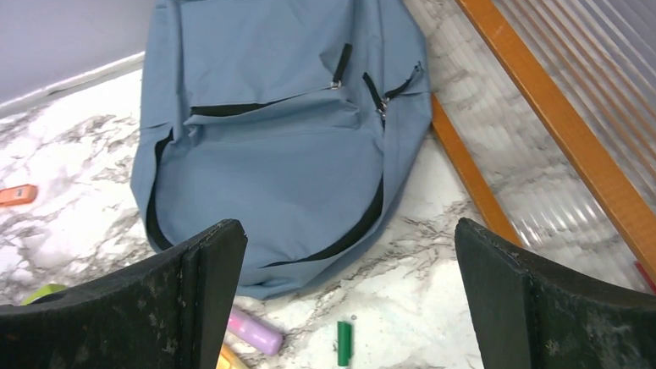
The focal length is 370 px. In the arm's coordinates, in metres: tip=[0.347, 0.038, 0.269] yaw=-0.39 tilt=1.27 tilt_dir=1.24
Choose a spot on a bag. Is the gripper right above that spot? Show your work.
Bag: pixel (285, 120)
Going straight down, the gripper lands at: (409, 290)
Gap right in the image: about -0.131 m
Gap up in the image: about 0.195 m
Image right, in the arm's axes = (cos(yaw), sin(yaw)) = (cos(-0.39), sin(-0.39)) = (0.925, -0.380)
Image up, in the arm's axes = (-sin(yaw), cos(yaw)) = (0.380, 0.925)
Move = gap right * image right + gap up * image up = -0.131 * (0.925, -0.380) + 0.195 * (0.380, 0.925) = (-0.047, 0.230) m
Goal = tip + move = (0.347, 0.038) + (-0.047, 0.230) = (0.300, 0.268) m
Distance to move = sqrt((-0.047)^2 + 0.230^2) = 0.235 m
Lined up (within 0.02 m)? 0.235 >= 0.02, so no
